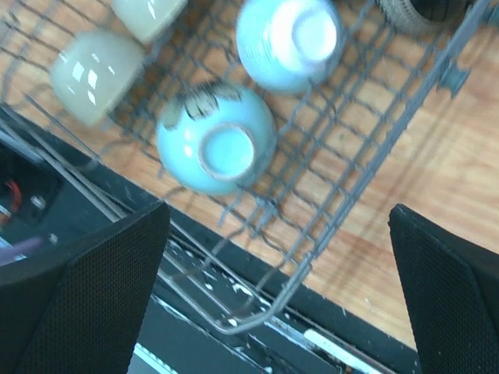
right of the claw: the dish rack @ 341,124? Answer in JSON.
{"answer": true}
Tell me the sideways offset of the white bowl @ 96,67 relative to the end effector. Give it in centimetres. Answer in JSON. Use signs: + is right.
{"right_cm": -20}
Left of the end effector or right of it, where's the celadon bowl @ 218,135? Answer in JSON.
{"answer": "left"}
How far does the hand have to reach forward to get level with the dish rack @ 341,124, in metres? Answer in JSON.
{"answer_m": 0.21}
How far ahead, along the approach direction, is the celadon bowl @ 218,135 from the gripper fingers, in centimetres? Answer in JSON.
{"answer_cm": 15}
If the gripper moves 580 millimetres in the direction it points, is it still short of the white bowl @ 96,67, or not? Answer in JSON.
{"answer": false}
